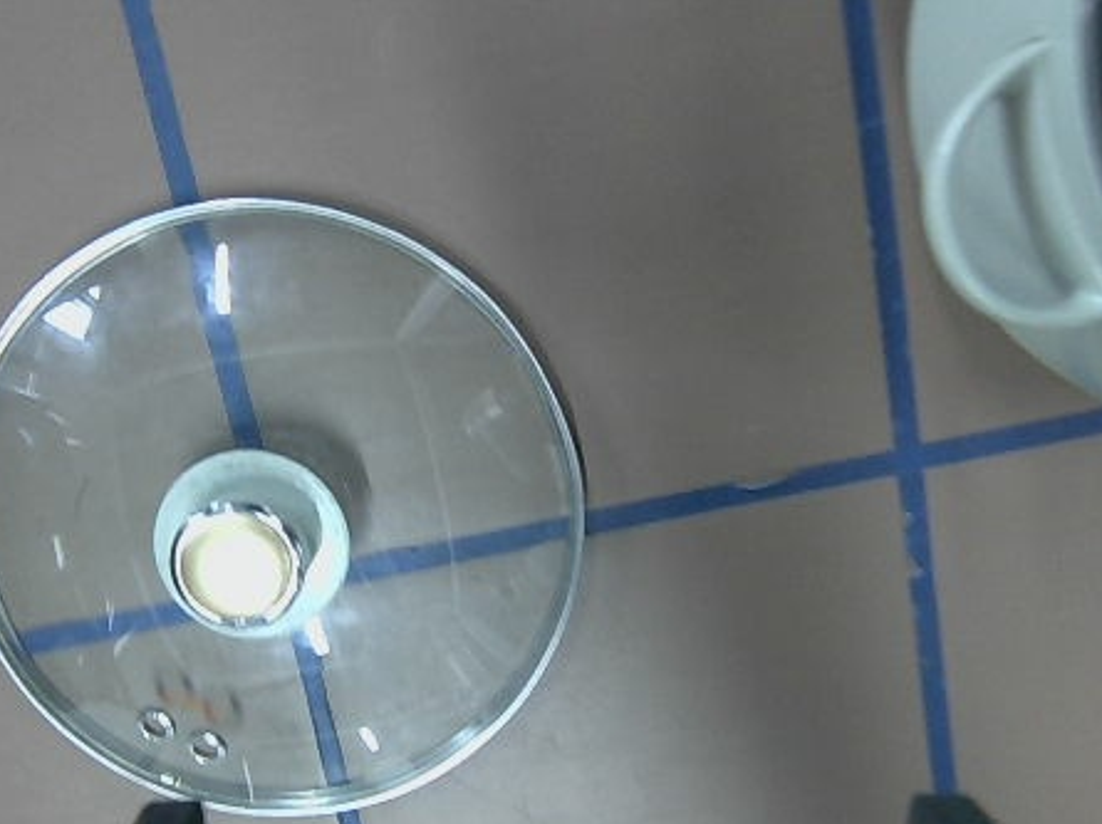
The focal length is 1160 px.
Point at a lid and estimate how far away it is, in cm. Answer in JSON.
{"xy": [271, 476], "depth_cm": 39.6}
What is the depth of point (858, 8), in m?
0.390
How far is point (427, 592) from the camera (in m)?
0.446
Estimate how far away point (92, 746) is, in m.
0.461
